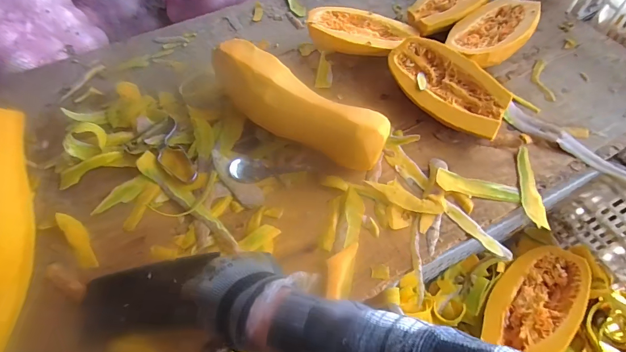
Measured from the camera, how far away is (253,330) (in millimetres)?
307

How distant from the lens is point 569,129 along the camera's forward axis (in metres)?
0.594

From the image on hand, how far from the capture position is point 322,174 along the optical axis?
1.854 ft

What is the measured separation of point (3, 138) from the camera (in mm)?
237

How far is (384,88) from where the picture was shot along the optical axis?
0.678m

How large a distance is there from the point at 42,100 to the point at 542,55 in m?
1.047

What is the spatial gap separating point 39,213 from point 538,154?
0.801 meters

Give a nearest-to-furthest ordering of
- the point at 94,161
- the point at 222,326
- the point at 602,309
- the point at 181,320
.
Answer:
the point at 222,326
the point at 181,320
the point at 94,161
the point at 602,309

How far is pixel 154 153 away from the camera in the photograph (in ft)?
1.922

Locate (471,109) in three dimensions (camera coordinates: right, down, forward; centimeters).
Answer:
(26.2, -11.1, 57.9)

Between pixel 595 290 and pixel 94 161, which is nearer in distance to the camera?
pixel 94 161

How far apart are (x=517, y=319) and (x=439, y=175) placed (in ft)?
1.081

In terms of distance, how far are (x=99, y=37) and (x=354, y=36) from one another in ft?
2.474

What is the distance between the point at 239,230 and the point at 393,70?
0.393 m

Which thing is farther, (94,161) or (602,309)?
(602,309)

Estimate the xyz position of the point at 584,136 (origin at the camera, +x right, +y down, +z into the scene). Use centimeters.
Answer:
(46.6, -6.8, 59.8)

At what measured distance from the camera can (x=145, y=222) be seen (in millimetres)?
526

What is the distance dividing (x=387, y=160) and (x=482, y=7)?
41.9 cm

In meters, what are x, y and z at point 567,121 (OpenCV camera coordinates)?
(0.453, -0.098, 0.621)

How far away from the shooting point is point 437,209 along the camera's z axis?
1.702 ft

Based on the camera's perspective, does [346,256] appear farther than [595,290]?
No

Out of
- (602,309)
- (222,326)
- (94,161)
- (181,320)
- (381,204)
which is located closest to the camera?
(222,326)

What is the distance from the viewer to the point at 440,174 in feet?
1.801
